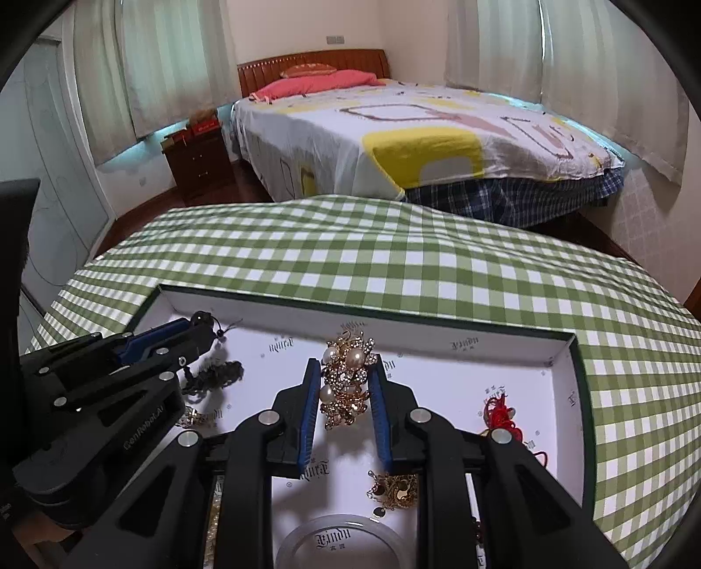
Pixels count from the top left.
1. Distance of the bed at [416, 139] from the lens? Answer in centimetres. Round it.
~32 centimetres
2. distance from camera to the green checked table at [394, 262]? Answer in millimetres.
~222 millimetres
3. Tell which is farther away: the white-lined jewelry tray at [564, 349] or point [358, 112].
point [358, 112]
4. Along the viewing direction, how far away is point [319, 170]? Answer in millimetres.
~447 millimetres
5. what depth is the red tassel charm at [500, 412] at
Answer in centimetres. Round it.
~13 centimetres
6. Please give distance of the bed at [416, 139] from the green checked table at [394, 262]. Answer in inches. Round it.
~9 inches
